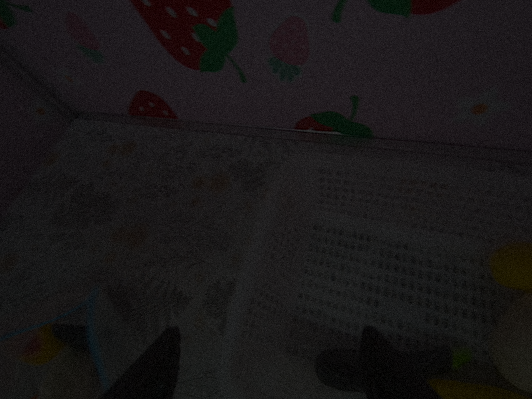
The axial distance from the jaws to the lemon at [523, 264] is fourteen centimetres.
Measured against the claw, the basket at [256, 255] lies left.
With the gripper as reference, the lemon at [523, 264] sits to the right.
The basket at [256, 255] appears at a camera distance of twenty-seven centimetres.
